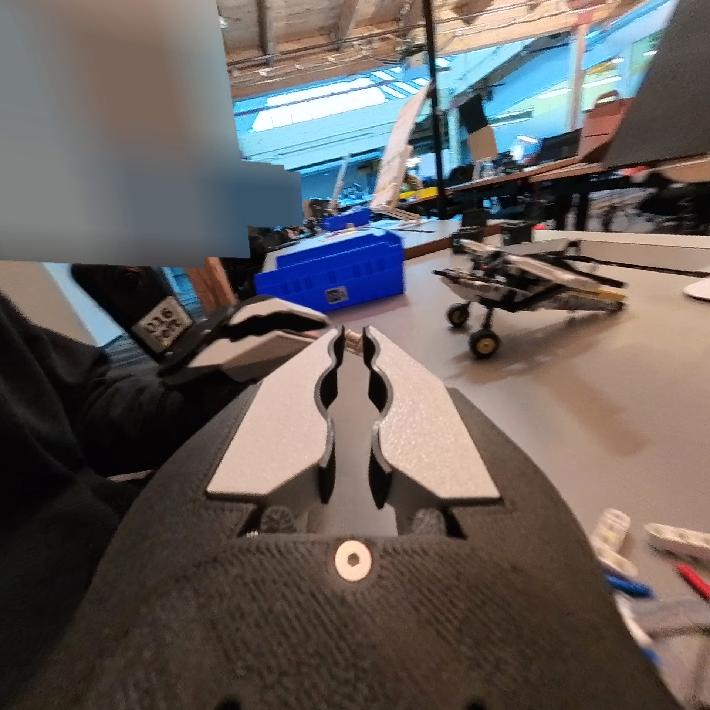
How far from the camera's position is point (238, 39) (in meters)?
4.423

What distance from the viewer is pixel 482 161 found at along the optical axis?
253.1cm

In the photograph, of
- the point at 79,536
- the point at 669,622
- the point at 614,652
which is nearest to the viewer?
the point at 614,652

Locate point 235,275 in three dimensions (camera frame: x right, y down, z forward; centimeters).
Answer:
(-90.6, -60.5, 226.3)

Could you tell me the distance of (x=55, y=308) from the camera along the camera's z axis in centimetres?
319.4

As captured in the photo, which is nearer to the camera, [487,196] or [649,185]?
[649,185]

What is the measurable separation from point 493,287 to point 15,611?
0.406 metres

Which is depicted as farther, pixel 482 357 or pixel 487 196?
pixel 487 196

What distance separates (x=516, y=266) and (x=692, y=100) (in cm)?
25.7

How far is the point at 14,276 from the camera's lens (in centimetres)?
294.8

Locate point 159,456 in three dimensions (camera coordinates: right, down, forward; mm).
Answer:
(-203, 106, 309)

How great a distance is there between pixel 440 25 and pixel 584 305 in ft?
23.603

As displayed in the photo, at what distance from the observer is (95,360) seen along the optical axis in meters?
0.344

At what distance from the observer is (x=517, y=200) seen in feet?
9.777

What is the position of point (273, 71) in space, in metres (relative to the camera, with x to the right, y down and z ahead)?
(-1.337, -4.674, 4.906)

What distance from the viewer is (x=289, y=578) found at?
0.048m

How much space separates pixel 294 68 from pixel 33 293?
5084 millimetres

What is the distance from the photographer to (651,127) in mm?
335

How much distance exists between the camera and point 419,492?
0.217 ft

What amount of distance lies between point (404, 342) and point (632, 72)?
7.704 m

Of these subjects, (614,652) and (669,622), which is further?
(669,622)

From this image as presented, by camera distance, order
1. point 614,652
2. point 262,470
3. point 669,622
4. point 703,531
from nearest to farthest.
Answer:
point 614,652, point 262,470, point 669,622, point 703,531

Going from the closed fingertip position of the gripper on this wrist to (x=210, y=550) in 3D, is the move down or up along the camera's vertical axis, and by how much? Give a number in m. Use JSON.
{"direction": "down", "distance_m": 0.050}

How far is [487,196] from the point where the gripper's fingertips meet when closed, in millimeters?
2954

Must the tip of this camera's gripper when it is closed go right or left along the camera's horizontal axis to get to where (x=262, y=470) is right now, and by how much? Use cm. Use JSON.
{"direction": "left", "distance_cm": 2.1}

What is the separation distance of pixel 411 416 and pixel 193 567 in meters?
0.057

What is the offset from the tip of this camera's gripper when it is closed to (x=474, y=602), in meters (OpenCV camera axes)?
(0.018, 0.052, -0.107)
